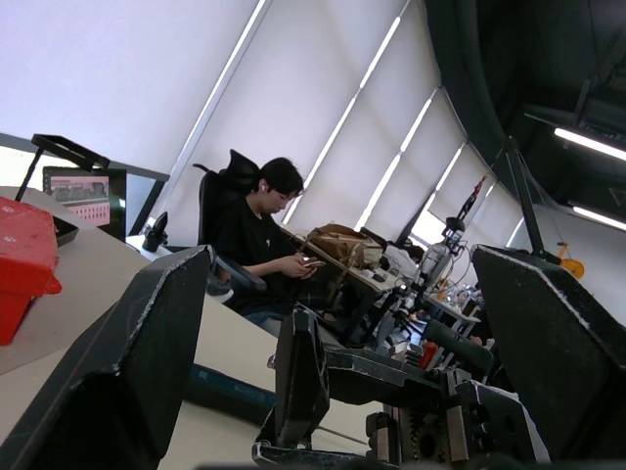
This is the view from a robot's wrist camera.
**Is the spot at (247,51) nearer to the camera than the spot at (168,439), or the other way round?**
The spot at (168,439).

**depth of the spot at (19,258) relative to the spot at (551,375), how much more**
27.4 cm.

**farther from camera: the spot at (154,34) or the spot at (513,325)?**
The spot at (154,34).

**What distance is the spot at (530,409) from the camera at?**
7.8 cm.

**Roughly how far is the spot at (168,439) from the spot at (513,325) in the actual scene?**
7.5 cm.

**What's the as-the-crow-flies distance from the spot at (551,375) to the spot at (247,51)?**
164.6 cm.

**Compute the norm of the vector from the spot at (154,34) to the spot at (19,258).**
104.3 cm.

